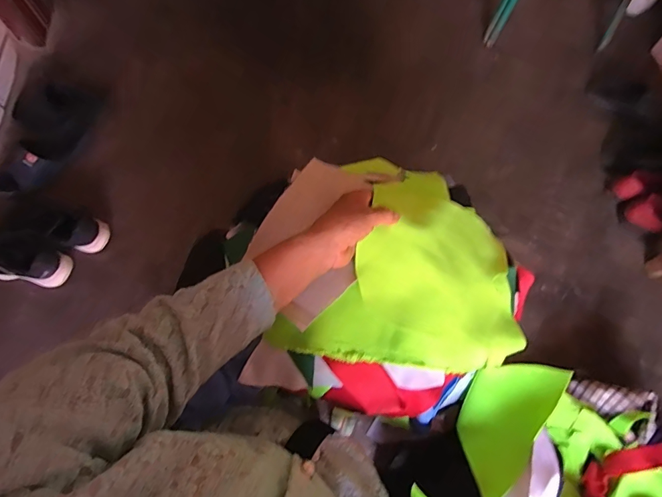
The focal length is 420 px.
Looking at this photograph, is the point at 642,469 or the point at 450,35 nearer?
the point at 642,469

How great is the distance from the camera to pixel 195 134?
3.834 feet

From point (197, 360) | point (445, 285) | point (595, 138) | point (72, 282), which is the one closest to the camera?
point (197, 360)

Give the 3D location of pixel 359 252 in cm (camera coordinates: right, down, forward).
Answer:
(3.3, 0.5, 48.5)

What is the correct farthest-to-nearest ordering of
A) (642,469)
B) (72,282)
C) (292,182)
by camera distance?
1. (72,282)
2. (642,469)
3. (292,182)

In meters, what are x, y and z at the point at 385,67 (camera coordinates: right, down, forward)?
(0.163, -0.548, 1.282)

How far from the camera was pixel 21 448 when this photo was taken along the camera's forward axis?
0.202 metres

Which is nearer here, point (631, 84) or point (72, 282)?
point (72, 282)

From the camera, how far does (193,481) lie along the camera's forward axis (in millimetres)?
278

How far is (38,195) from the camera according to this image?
3.454 ft

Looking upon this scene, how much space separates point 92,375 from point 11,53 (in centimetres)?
134.9

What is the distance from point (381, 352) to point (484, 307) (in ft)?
0.446

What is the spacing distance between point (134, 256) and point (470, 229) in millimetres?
873

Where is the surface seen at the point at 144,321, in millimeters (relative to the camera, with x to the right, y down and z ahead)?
(-164, 65, 366)

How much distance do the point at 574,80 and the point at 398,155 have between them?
1.782 ft

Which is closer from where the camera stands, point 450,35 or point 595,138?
point 595,138

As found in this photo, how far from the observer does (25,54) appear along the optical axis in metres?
1.236

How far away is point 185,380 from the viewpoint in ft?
1.241

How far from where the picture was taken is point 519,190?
3.586 ft

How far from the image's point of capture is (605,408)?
0.827m

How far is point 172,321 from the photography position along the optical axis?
37.2 centimetres

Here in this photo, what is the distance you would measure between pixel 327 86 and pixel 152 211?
1.996ft

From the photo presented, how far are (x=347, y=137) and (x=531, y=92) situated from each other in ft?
1.745
